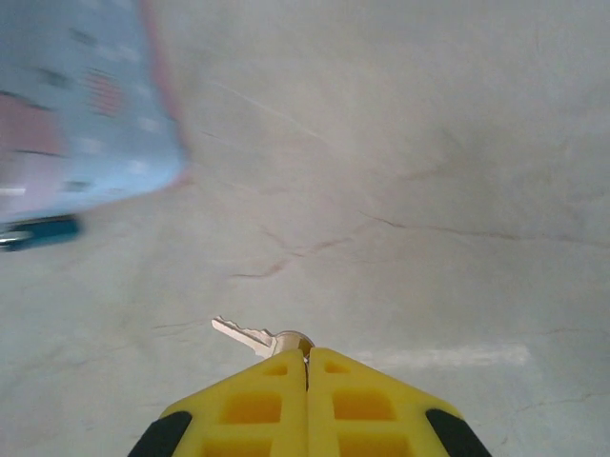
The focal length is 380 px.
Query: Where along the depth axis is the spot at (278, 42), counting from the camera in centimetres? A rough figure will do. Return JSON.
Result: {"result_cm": 14}
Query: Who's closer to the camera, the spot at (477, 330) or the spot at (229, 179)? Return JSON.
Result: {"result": "spot at (477, 330)"}
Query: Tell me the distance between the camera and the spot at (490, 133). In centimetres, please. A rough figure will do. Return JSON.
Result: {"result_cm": 12}
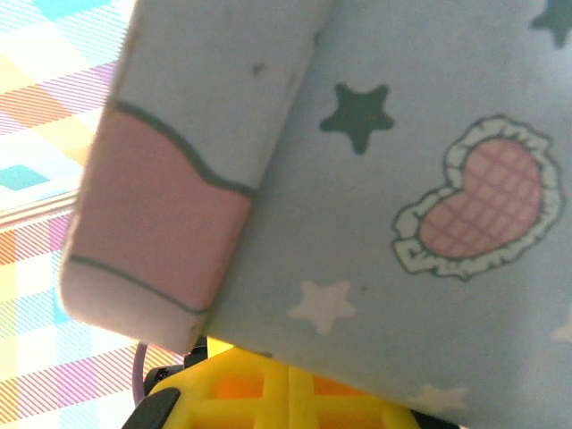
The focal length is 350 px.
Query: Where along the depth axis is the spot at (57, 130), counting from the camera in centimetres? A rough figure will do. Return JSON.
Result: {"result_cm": 66}
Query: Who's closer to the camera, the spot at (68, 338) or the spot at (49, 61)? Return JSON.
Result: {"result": "spot at (49, 61)"}
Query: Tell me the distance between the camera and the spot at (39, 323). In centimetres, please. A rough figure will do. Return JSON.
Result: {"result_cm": 80}
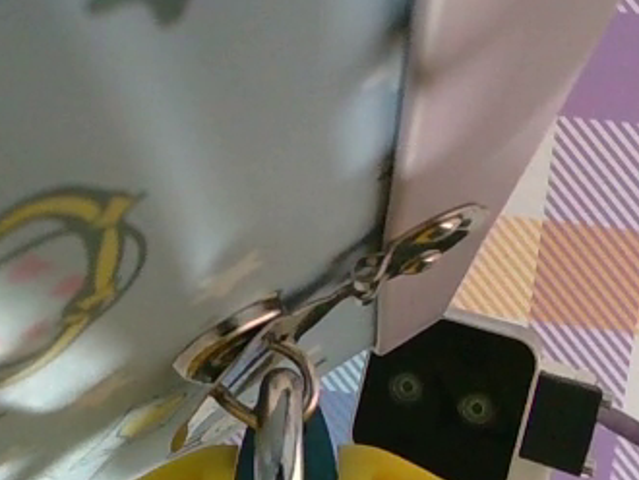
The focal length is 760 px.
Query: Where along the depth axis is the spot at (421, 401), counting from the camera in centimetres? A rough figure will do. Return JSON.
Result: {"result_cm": 20}
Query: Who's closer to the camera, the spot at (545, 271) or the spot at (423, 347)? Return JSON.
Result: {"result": "spot at (423, 347)"}
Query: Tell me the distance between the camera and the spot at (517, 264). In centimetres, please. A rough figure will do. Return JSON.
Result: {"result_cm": 66}
